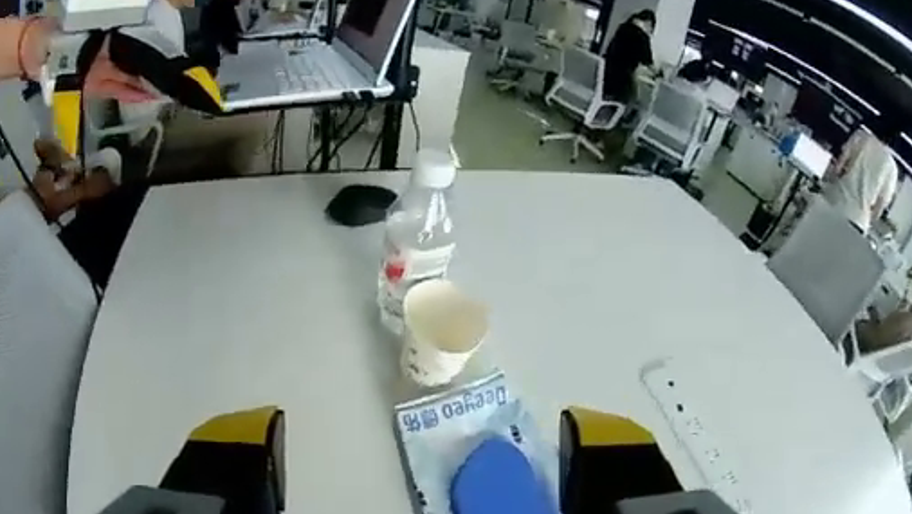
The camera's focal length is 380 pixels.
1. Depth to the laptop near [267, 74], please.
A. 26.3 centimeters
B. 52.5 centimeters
B
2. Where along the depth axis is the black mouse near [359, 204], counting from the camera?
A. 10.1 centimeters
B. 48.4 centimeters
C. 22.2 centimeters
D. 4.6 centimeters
B
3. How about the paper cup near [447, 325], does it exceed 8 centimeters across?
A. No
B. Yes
A
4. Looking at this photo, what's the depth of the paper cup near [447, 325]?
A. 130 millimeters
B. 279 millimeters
B
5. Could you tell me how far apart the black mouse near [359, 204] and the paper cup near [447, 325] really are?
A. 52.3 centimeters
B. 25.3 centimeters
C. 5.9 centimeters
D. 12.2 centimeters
B
